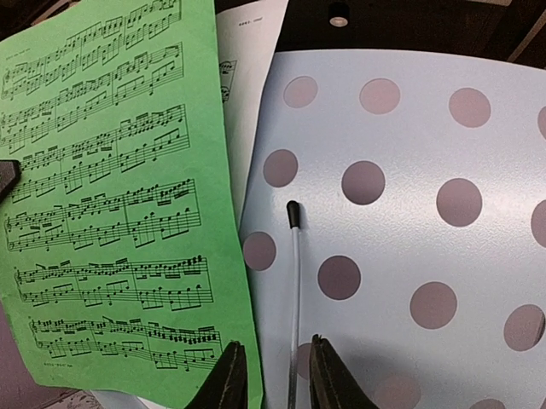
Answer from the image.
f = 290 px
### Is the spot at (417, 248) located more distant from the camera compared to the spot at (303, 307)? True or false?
false

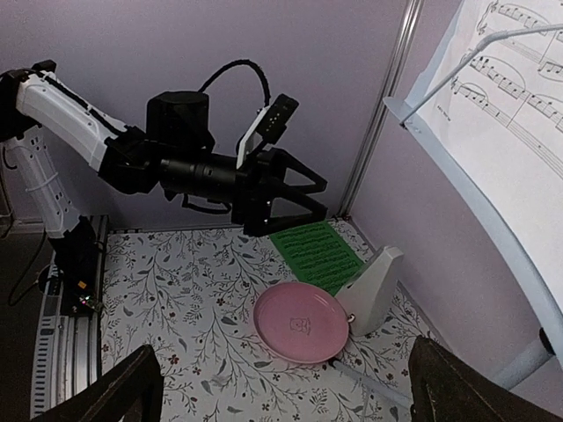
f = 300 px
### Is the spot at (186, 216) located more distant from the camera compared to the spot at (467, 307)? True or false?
true

